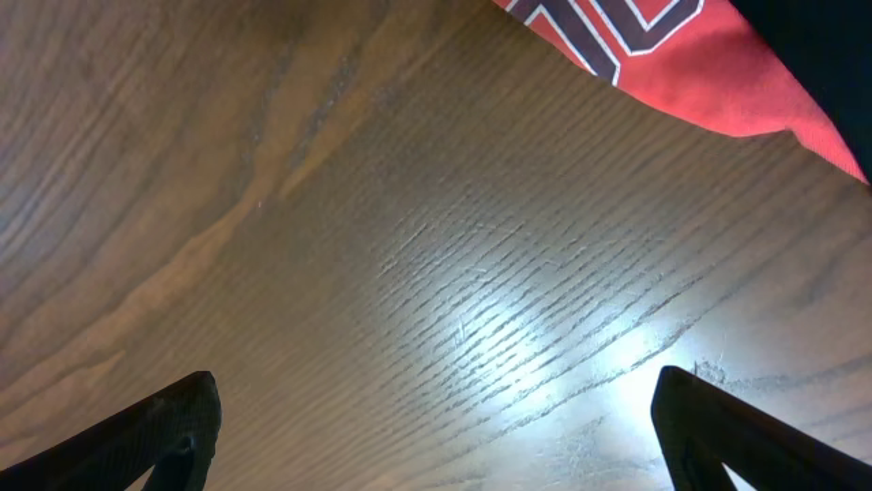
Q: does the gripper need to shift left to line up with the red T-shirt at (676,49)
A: Nope
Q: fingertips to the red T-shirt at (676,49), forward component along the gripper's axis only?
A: Approximately 3.8 inches
